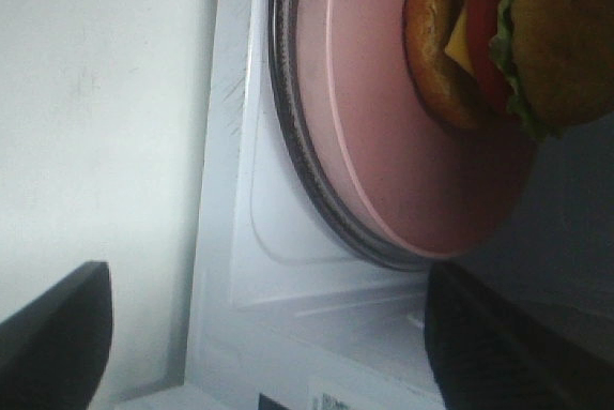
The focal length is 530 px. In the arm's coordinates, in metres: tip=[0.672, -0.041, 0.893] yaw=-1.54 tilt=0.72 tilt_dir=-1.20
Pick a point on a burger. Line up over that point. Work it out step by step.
Burger: at (496, 29)
Spot straight below the gripper: (50, 193)
Gap right in the image ≈ 0.162 m
Gap up in the image ≈ 0.072 m
Image right, in the arm's axes = (cos(yaw), sin(yaw)) = (cos(-1.54), sin(-1.54)) = (0.031, -1.000)
Image up, in the arm's axes = (-sin(yaw), cos(yaw)) = (1.000, 0.031)
Move = gap right × image right + gap up × image up = 0.162 × (0.031, -1.000) + 0.072 × (1.000, 0.031) = (0.077, -0.160) m
Target = tip + move = (0.672, -0.041) + (0.077, -0.160) = (0.749, -0.201) m
Distance to move = √(0.077² + (-0.160)²) = 0.178 m
Lined up before the move (within 0.02 m)? 0.178 ≥ 0.02, so no
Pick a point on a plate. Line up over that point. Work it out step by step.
Plate: at (400, 148)
Spot straight below the gripper: (50, 193)
Gap right in the image ≈ 0.157 m
Gap up in the image ≈ 0.014 m
Image right, in the arm's axes = (cos(yaw), sin(yaw)) = (cos(-1.54), sin(-1.54)) = (0.031, -1.000)
Image up, in the arm's axes = (-sin(yaw), cos(yaw)) = (1.000, 0.031)
Move = gap right × image right + gap up × image up = 0.157 × (0.031, -1.000) + 0.014 × (1.000, 0.031) = (0.019, -0.157) m
Target = tip + move = (0.672, -0.041) + (0.019, -0.157) = (0.691, -0.198) m
Distance to move = √(0.019² + (-0.157)²) = 0.158 m
Lined up before the move (within 0.02 m)? 0.158 ≥ 0.02, so no
